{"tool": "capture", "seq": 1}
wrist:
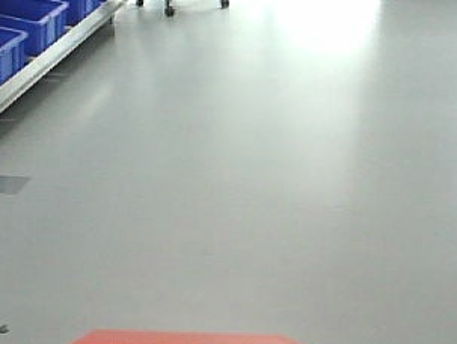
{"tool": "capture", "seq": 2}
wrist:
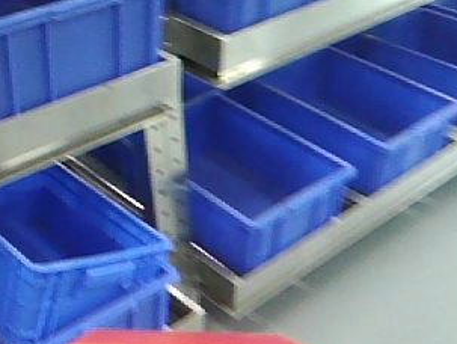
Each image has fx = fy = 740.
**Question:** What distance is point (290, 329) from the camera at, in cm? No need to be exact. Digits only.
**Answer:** 174

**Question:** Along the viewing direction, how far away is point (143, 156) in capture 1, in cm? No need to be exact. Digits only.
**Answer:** 265

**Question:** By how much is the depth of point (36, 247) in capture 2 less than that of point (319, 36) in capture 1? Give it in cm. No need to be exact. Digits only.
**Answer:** 211

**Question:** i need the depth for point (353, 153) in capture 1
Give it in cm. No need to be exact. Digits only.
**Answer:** 255

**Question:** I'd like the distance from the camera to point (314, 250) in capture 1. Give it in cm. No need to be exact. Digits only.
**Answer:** 204

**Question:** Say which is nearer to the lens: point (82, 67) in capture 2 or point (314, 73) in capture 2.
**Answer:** point (82, 67) in capture 2

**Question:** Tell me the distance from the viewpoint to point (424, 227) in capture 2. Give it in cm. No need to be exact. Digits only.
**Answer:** 209

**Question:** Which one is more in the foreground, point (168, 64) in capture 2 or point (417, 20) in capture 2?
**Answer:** point (168, 64) in capture 2

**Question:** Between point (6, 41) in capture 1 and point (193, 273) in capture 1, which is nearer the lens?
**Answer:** point (193, 273) in capture 1

